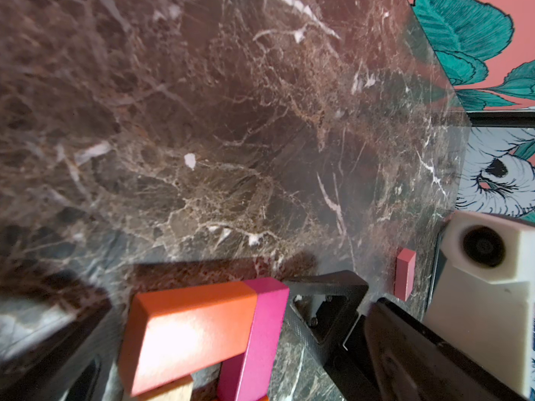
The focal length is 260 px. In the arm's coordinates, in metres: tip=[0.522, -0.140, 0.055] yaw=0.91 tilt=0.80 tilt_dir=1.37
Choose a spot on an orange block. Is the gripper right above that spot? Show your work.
Orange block: pixel (192, 335)
Spot straight below the gripper: (199, 287)
Gap right in the picture ≈ -0.008 m
Gap up in the picture ≈ -0.015 m
Picture right, in the arm's axes = (cos(yaw), sin(yaw)) = (cos(0.91), sin(0.91)) = (0.614, 0.790)
Picture up, in the arm's axes = (-sin(yaw), cos(yaw)) = (-0.790, 0.614)
Move = gap right × picture right + gap up × picture up = -0.008 × (0.614, 0.790) + (-0.015) × (-0.790, 0.614) = (0.007, -0.016) m
Goal = tip + move = (0.522, -0.140) + (0.007, -0.016) = (0.529, -0.156) m
Distance to move = √(0.007² + (-0.016)²) = 0.017 m
Lined up (within 0.02 m)? 0.017 < 0.02, so yes
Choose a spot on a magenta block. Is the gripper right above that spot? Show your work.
Magenta block: pixel (254, 343)
Spot straight below the gripper: (199, 287)
Gap right in the picture ≈ 0.031 m
Gap up in the picture ≈ -0.040 m
Picture right, in the arm's axes = (cos(yaw), sin(yaw)) = (cos(0.91), sin(0.91)) = (0.614, 0.790)
Picture up, in the arm's axes = (-sin(yaw), cos(yaw)) = (-0.790, 0.614)
Move = gap right × picture right + gap up × picture up = 0.031 × (0.614, 0.790) + (-0.040) × (-0.790, 0.614) = (0.051, 0.000) m
Goal = tip + move = (0.522, -0.140) + (0.051, 0.000) = (0.573, -0.140) m
Distance to move = √(0.051² + 0.000²) = 0.051 m
Lined up (within 0.02 m)? 0.051 ≥ 0.02, so no
